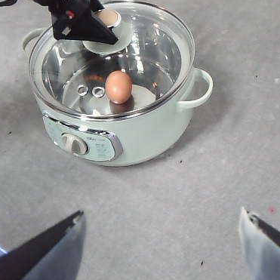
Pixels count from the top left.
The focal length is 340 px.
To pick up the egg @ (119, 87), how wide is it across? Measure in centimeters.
4.0 centimeters
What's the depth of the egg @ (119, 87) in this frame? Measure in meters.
0.516 meters
